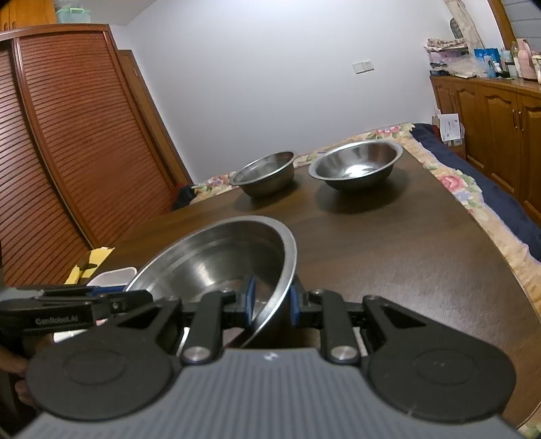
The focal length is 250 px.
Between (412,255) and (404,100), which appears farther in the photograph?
(404,100)

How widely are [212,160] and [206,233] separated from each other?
2.224m

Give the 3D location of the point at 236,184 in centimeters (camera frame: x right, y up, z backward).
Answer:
(-5.7, 5.9, -38.7)

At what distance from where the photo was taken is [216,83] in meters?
1.892

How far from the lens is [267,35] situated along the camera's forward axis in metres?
1.608

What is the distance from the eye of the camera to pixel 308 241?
258mm

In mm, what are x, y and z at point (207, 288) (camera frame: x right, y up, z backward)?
(-57, -58, -210)

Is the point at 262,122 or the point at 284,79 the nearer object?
the point at 284,79

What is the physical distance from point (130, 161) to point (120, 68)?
0.607 meters

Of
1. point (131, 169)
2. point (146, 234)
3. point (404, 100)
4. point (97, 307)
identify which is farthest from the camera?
point (404, 100)

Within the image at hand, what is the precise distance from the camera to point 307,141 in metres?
2.040

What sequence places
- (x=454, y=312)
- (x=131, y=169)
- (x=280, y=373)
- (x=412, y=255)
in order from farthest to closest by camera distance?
(x=131, y=169)
(x=412, y=255)
(x=454, y=312)
(x=280, y=373)

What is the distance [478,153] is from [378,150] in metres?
1.526

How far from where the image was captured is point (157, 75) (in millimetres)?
1905

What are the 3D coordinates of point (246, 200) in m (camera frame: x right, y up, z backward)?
(-0.045, 0.036, -0.421)

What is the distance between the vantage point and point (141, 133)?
1.244m

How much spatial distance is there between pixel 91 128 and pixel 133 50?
1.626 metres

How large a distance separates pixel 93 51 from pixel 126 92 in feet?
1.179

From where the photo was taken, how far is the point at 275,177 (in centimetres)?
37.4

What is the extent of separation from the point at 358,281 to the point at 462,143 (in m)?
1.811

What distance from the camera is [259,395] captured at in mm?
43

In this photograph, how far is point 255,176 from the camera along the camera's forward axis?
0.456 m

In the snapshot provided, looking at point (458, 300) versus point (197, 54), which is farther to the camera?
point (197, 54)
